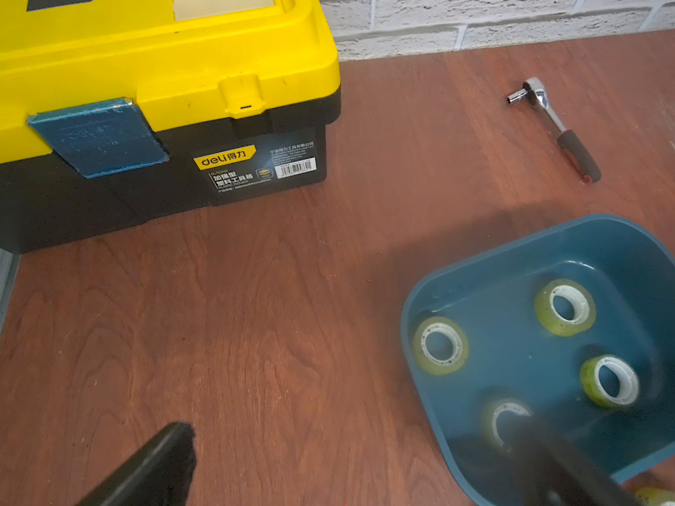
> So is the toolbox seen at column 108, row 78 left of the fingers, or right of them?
left
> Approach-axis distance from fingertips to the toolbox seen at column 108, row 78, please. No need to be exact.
18 cm
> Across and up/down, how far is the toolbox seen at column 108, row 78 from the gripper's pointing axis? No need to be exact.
left by 16 cm, up by 7 cm
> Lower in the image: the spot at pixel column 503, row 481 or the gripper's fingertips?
the spot at pixel column 503, row 481
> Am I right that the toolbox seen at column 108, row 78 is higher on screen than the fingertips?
yes
